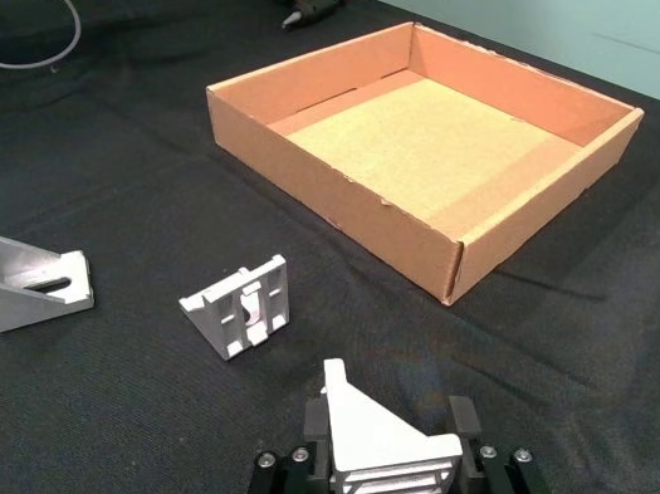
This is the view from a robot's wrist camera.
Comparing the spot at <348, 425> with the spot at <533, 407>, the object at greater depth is the spot at <533, 407>.
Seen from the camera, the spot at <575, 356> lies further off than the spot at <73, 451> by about 3.4 centimeters.
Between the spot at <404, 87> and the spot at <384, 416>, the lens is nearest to the spot at <384, 416>.
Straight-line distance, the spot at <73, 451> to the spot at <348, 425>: 11.1 centimeters.
